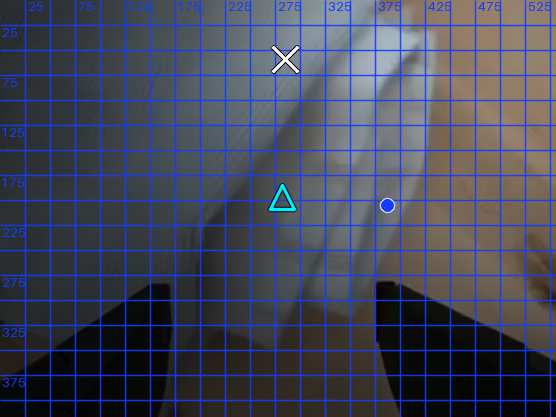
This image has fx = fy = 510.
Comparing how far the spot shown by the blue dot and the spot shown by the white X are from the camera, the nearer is the spot shown by the white X.
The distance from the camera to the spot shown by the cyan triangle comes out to 0.171 m.
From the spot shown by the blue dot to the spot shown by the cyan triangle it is 0.049 m.
